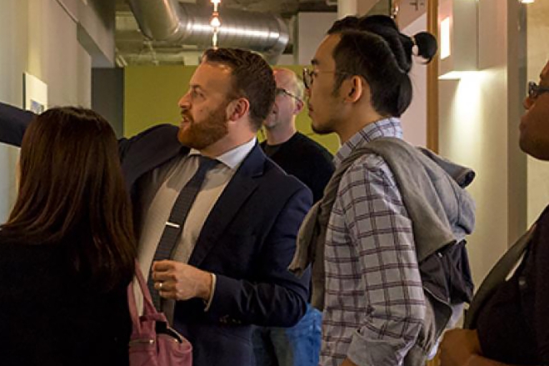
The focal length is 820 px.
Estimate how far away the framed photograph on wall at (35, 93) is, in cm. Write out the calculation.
Edge pixels: (35, 76), (35, 113)
Physical size ≈ 22.1 cm
Size in pixels = 113 - 76 = 37 px
Distance = focal length × physical size / size in pixels = 820 × 22.1 / 37 = 489.8 cm
